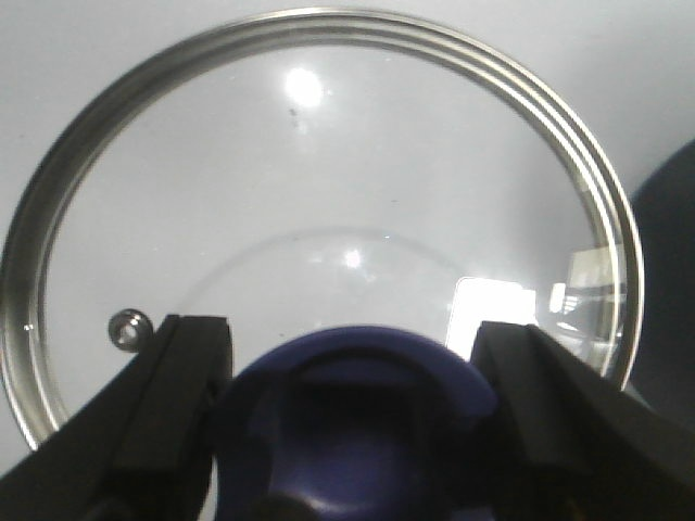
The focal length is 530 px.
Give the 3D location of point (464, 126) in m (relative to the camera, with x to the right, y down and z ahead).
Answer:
(0.053, -0.050, 0.243)

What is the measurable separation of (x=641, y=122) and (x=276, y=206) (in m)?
0.17

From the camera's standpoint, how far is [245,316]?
249 millimetres

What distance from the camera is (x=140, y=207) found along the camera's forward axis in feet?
0.78

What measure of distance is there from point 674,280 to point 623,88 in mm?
92

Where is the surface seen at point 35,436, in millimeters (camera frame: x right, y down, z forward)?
(-98, 62, 167)

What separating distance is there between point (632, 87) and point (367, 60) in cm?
12.3

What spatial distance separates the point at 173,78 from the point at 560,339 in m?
0.20

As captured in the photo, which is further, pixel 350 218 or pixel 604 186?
pixel 350 218

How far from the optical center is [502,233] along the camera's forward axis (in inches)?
9.92

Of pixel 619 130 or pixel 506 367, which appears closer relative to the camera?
pixel 506 367

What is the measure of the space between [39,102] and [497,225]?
0.21 metres

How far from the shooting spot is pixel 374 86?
23.7 centimetres

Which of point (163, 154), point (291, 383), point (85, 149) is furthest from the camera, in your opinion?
point (163, 154)

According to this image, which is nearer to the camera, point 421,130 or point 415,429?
point 415,429

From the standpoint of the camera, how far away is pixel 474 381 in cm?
9.3

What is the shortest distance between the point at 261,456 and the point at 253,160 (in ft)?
0.54

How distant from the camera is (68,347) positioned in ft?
0.78

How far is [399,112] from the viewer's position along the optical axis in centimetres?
24.0

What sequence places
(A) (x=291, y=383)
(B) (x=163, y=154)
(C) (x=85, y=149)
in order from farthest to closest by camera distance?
1. (B) (x=163, y=154)
2. (C) (x=85, y=149)
3. (A) (x=291, y=383)

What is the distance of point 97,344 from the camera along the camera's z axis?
0.790 feet

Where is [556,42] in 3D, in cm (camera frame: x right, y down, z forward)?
(9.3, -8.7, 24.1)

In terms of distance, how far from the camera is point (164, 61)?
0.610ft
